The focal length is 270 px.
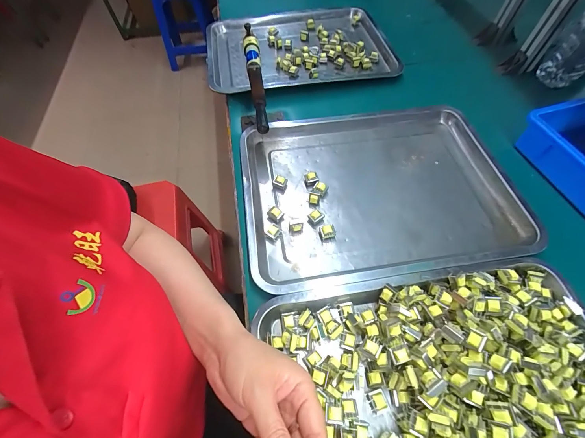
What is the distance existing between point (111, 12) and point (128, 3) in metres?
0.132

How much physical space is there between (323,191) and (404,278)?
0.546 ft

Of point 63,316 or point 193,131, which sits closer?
point 63,316

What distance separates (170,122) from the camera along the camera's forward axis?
1965 millimetres

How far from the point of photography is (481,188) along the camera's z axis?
421 millimetres

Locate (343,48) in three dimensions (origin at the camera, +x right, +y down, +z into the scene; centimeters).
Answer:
(11.1, -36.8, 59.2)

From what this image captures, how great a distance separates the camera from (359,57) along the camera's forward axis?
22.64 inches

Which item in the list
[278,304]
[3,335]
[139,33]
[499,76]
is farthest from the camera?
[139,33]

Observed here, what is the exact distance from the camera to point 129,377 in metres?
0.196

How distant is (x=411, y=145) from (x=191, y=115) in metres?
1.770

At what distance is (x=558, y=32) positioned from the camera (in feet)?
1.626

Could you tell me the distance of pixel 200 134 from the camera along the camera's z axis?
188.4 cm

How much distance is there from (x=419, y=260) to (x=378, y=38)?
537 mm

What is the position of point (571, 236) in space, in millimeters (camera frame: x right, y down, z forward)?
(462, 29, 455)

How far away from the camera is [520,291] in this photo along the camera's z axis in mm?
320

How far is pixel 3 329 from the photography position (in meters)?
0.140

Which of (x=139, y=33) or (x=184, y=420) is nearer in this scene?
(x=184, y=420)

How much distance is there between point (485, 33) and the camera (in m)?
0.615

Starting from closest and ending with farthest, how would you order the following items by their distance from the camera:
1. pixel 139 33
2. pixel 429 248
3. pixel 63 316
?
1. pixel 63 316
2. pixel 429 248
3. pixel 139 33

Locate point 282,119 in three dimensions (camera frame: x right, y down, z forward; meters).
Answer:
(-0.019, -0.179, 0.493)

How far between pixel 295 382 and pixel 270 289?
0.391 ft

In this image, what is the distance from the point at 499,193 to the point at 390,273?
23.6 cm

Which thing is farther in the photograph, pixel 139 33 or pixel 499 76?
pixel 139 33
